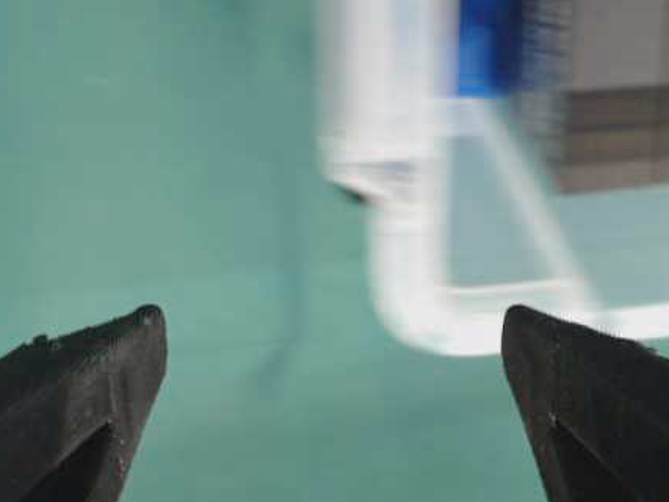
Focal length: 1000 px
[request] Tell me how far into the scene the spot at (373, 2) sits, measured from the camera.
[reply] Its depth is about 22.1 cm.
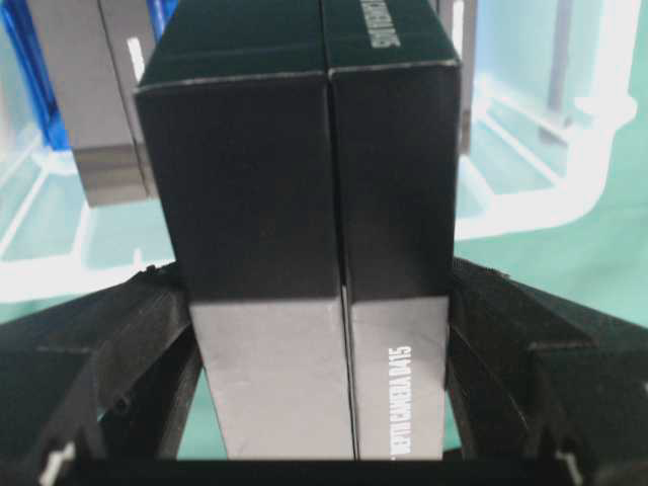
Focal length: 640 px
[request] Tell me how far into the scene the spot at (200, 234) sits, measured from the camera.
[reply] Its depth is about 11.9 cm.
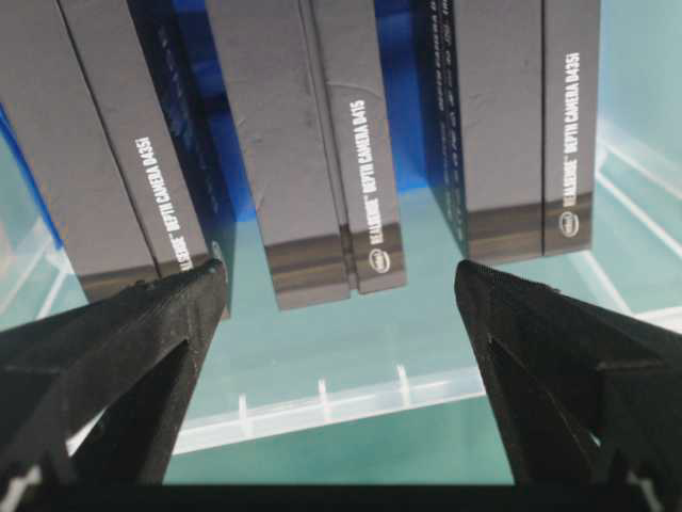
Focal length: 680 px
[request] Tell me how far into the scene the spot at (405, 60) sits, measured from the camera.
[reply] Its depth is about 32.7 cm.
